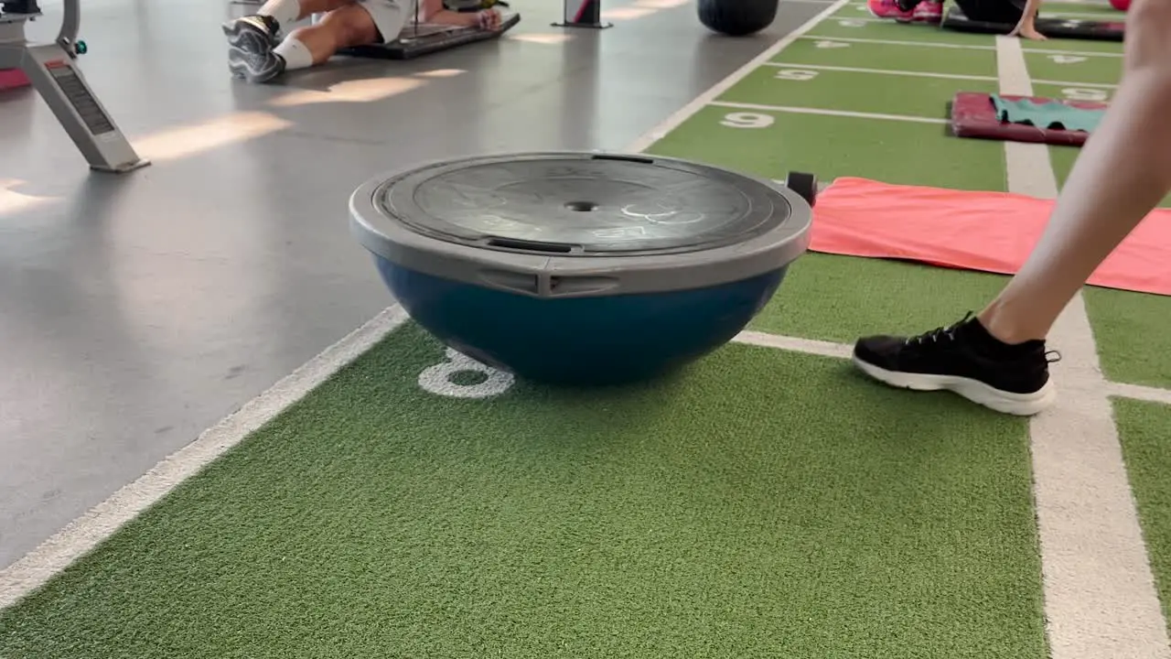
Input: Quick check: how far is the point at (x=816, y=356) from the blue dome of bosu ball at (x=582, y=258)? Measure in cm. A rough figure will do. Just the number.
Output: 50
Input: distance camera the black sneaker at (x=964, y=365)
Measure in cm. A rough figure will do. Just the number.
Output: 216
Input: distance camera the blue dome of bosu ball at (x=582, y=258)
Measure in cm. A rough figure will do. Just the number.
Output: 193
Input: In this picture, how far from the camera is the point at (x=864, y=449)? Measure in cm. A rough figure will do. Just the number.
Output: 205
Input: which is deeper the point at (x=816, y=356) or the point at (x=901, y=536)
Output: point at (x=816, y=356)
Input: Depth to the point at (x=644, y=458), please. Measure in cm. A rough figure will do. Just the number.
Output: 202
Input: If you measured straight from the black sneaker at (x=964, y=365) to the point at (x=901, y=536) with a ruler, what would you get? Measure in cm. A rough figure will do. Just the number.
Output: 36
